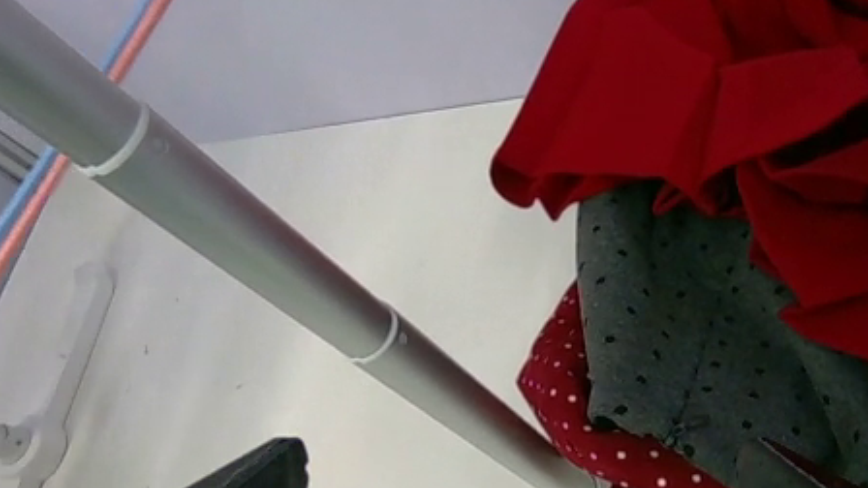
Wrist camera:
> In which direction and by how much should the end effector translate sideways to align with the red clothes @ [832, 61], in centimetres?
12.6 centimetres right.
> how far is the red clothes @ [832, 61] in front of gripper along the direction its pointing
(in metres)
0.209 metres.
